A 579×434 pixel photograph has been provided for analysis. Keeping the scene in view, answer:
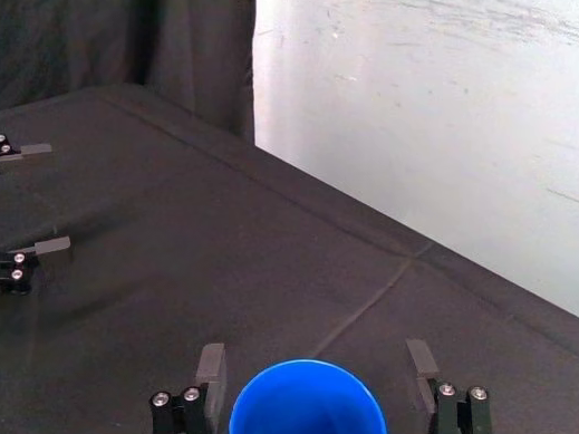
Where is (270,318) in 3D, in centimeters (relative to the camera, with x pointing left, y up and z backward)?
(1.5, -7.9, -34.2)

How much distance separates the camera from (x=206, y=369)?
0.526 ft

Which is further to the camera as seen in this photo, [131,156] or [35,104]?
[35,104]

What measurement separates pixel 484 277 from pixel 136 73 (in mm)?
636

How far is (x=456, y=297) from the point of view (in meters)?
0.362

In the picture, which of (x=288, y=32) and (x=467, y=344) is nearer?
(x=467, y=344)

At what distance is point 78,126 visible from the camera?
1.967 ft

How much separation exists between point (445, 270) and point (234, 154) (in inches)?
11.33

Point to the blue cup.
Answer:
(308, 414)

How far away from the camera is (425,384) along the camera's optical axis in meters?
0.157

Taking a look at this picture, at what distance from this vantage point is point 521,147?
1.910 ft

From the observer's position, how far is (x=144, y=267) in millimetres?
384

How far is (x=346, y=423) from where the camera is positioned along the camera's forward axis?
0.207 meters

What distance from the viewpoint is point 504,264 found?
2.215 feet

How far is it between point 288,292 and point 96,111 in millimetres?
453

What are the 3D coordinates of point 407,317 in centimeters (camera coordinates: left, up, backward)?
(-9.2, -7.9, -34.5)

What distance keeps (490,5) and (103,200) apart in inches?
20.23
